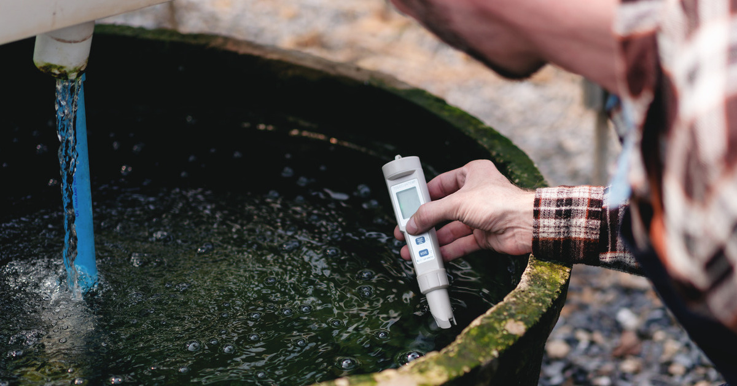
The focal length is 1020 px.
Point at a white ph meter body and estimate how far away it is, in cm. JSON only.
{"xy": [424, 243], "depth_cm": 99.9}
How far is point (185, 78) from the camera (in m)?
1.349
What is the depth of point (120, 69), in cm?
134.0
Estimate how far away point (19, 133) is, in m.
1.276
